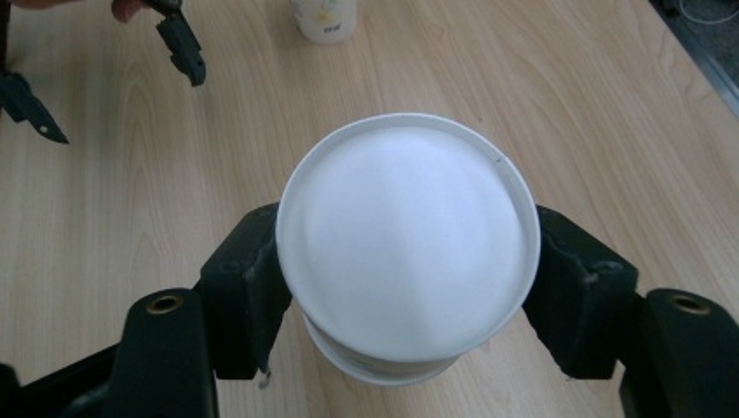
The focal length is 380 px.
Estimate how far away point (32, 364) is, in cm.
26.5
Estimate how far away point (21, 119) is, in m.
0.188
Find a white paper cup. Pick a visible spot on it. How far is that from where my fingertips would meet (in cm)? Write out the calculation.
Where the fingertips would meet: at (398, 230), depth ≈ 11.2 cm
White paper cup: at (408, 242), depth ≈ 8.1 cm
Ahead = object depth - fingertip depth = 8.1 - 11.2 = -3.1 cm
Right of the fingertips ≈ 0.0 cm
Down from the fingertips ≈ 0.1 cm
Straight-line distance = √(ahead² + right² + down²) = √((-3.1)² + 0.0² + 0.1²) = 3.1 cm
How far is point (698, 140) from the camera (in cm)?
29.2
